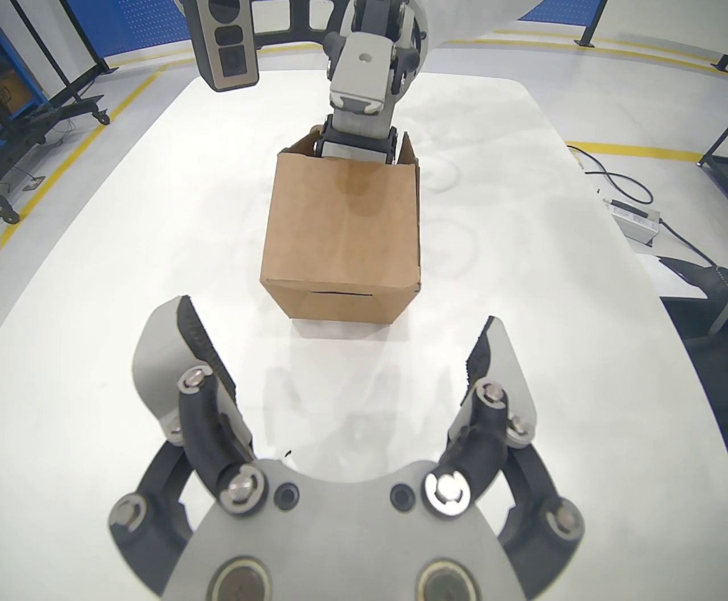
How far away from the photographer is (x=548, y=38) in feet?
7.09

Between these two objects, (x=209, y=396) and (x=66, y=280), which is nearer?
(x=209, y=396)

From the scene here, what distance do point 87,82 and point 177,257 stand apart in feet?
11.93

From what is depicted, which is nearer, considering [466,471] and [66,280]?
[466,471]

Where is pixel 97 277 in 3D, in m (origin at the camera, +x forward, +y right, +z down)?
(0.244, -0.235, -0.026)

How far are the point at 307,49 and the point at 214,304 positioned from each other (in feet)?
9.85

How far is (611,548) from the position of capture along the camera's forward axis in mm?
132

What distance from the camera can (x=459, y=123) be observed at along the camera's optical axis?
377mm

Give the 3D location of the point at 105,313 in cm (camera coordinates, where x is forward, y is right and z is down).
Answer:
(22.3, -20.6, 0.7)

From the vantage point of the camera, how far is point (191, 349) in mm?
82

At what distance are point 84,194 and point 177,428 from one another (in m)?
1.96

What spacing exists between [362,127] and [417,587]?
199mm

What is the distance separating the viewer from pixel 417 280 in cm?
13.8

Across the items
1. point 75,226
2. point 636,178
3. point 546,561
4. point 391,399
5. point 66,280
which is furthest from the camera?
point 636,178

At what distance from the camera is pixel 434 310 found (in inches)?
8.63

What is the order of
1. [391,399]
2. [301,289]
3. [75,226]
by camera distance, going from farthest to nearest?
[75,226] → [391,399] → [301,289]

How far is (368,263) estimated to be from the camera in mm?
141

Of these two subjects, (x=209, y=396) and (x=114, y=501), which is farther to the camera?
(x=114, y=501)

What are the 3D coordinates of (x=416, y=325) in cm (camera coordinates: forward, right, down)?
(21.2, 5.4, 1.6)

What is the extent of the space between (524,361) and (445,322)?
0.06 metres

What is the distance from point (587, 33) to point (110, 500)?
378.6 centimetres

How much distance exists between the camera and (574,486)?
0.15m

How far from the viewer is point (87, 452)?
166 mm
